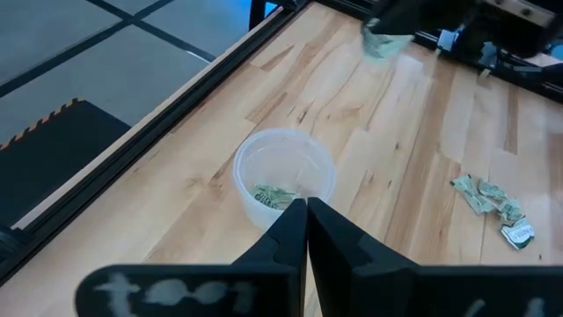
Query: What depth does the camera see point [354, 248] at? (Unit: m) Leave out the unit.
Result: 0.066
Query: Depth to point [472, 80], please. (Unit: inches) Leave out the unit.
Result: 23.3
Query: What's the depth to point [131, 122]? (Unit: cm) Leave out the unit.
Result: 148.0
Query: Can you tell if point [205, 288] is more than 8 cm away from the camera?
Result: no
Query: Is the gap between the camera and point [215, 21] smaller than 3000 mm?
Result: yes
